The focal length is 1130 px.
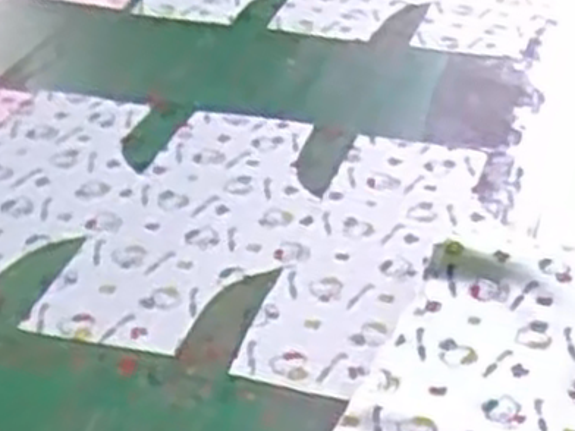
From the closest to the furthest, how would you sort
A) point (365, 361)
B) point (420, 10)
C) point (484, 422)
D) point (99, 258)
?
1. point (484, 422)
2. point (365, 361)
3. point (99, 258)
4. point (420, 10)

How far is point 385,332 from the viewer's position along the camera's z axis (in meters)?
0.82

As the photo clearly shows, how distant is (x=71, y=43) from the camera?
129.3cm

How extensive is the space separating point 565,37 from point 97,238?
0.60 meters

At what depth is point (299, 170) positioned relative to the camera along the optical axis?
3.334 feet

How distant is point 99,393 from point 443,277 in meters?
0.26

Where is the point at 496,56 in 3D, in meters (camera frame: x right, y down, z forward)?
(0.225, -0.172, 1.201)

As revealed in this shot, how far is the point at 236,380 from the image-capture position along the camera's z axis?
31.23 inches

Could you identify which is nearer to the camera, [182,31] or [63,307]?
[63,307]

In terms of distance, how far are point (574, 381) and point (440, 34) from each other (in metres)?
0.59

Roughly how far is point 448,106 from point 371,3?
299 mm

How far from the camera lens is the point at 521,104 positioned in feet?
3.62

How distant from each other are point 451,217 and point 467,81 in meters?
0.25

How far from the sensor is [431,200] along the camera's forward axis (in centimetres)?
96.4

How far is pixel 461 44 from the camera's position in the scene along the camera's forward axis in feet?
4.04

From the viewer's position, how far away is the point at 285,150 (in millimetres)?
1047

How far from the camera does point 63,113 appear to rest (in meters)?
1.14

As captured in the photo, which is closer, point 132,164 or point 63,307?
point 63,307

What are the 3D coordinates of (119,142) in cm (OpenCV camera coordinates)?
(-15.7, -6.9, 107.6)

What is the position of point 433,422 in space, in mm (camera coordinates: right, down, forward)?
(93, 132, 722)

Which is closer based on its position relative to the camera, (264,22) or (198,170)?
(198,170)

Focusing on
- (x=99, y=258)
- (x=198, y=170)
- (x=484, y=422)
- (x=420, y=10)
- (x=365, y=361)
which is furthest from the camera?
(x=420, y=10)

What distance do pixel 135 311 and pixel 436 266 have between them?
0.744ft
